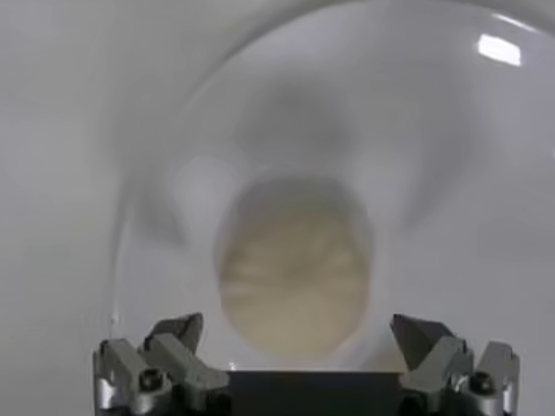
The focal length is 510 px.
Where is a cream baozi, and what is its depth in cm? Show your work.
Position in the image: (296, 273)
Edges: (295, 204), (295, 358)
Span in pixels = 358 - 204 = 154 px
Real span ~ 8.5 cm
Depth = focal length * real span / span in pixels = 510 * 8.5 / 154 = 28.1 cm
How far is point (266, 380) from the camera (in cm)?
16.0
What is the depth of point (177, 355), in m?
0.164
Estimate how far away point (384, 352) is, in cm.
28.4
